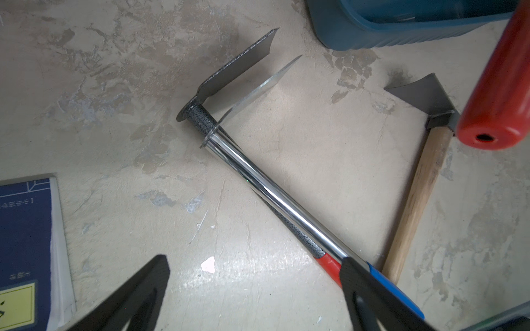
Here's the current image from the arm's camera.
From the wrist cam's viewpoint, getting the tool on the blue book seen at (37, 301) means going down.
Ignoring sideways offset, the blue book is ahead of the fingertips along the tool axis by 28mm.
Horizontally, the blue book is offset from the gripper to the left.
